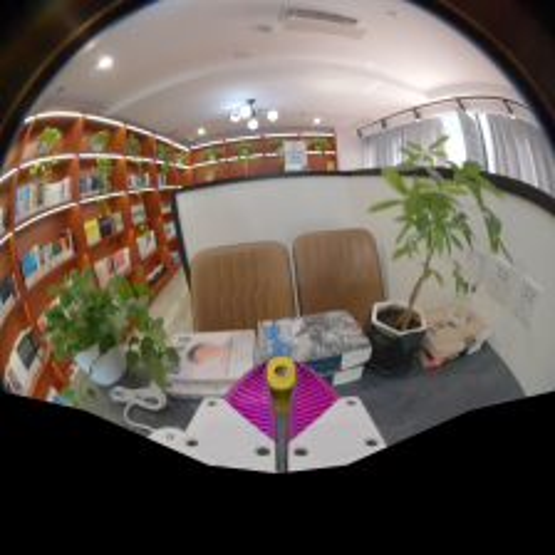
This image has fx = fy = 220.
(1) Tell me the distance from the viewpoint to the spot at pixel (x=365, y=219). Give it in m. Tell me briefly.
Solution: Roughly 1.18 m.
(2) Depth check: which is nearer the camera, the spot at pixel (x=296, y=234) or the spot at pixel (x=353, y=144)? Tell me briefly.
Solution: It's the spot at pixel (x=296, y=234).
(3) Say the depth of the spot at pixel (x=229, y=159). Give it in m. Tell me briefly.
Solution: The spot at pixel (x=229, y=159) sits about 4.04 m away.
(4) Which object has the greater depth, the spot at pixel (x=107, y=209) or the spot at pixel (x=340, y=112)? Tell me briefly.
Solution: The spot at pixel (x=340, y=112) is further.
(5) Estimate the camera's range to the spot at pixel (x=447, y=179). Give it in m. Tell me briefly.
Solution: It's roughly 0.48 m from the lens.
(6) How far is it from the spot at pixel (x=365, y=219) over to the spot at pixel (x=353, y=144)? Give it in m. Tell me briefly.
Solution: My estimate is 3.91 m.
